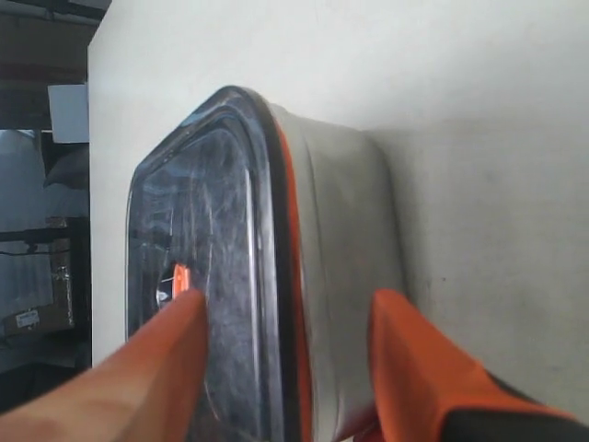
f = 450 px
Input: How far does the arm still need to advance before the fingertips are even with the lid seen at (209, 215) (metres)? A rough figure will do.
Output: Approximately 0.05 m.
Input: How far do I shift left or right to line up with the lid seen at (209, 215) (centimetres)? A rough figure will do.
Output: Approximately 3 cm to the left.
